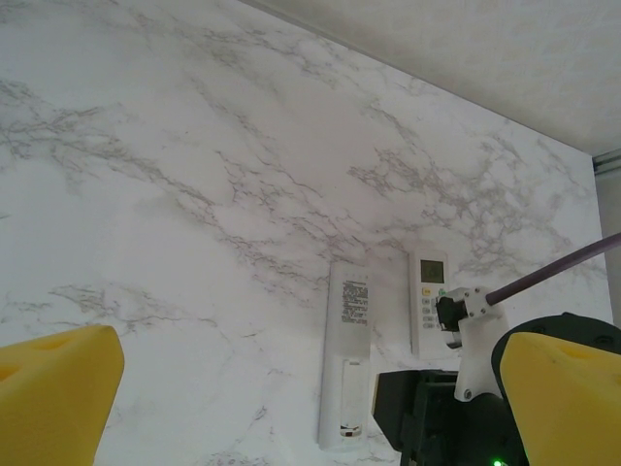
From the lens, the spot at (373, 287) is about 40.9 cm away.
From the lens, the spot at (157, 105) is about 35.6 cm away.
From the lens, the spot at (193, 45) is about 38.5 cm away.
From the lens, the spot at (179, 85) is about 37.0 cm away.
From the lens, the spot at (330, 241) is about 41.6 cm away.
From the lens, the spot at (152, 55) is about 36.3 cm away.
